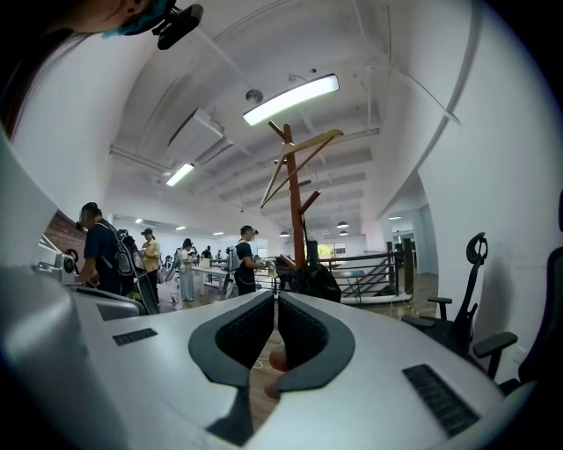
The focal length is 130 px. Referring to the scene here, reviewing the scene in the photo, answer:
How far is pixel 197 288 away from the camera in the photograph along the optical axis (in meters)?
3.28

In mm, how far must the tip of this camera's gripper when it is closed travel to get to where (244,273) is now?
1753

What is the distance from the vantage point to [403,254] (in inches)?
76.68

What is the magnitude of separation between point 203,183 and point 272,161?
220.0cm

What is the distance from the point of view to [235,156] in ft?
8.95

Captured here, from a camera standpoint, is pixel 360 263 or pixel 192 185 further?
pixel 192 185

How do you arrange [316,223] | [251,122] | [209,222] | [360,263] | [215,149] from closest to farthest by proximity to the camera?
[251,122], [215,149], [360,263], [209,222], [316,223]

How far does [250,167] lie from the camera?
3137 millimetres

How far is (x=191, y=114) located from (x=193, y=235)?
154.42 inches

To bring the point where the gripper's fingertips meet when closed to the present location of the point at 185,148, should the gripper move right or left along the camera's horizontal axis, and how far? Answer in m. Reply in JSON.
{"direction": "left", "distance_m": 1.459}

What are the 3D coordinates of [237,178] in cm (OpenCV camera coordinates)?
(-123.7, -130.2, 353.5)

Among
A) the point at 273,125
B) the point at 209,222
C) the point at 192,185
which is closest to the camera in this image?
the point at 273,125

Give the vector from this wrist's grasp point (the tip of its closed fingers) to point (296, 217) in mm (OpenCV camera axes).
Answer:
(52, -75, 290)

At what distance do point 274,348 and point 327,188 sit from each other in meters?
4.38

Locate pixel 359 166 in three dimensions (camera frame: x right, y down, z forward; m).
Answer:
(2.215, -1.656, 3.271)

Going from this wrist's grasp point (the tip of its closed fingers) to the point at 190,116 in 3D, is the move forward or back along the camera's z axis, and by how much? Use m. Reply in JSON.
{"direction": "forward", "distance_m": 1.104}

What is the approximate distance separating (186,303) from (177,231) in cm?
259.8

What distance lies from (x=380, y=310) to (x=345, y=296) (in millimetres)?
1073

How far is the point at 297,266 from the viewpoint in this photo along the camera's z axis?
366 mm

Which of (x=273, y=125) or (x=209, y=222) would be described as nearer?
(x=273, y=125)

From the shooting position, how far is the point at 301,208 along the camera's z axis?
0.39 m

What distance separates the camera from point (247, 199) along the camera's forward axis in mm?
4552

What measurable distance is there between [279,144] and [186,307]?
3952 mm

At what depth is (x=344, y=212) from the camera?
474.4 centimetres

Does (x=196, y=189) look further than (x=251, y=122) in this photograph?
Yes

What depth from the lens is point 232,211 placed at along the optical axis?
4.65 meters

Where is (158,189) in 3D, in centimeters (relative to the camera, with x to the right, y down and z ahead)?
(-355.4, -103.7, 299.3)
